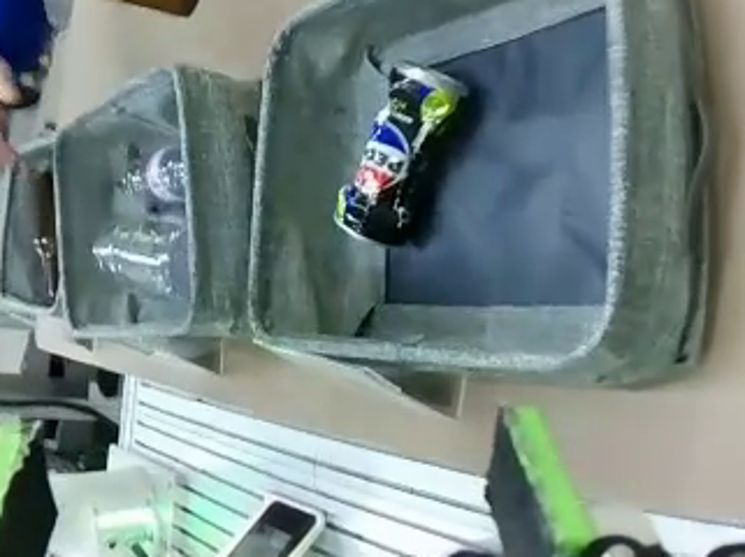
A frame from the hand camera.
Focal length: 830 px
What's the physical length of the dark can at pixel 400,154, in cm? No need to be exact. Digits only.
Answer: 11
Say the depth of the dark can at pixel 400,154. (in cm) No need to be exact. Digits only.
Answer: 50
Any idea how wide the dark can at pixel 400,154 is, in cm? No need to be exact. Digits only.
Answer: 4
